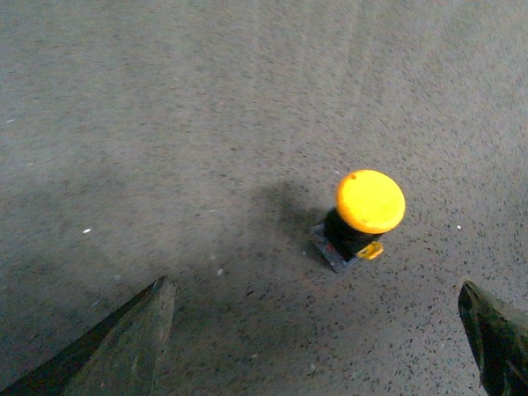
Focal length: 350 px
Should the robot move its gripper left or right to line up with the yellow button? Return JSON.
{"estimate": "right"}
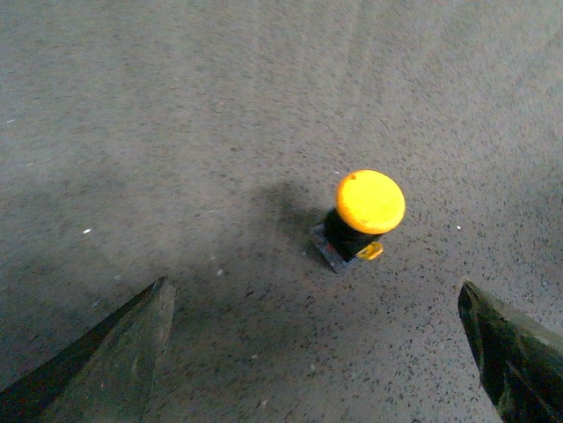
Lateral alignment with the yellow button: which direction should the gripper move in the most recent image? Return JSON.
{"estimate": "right"}
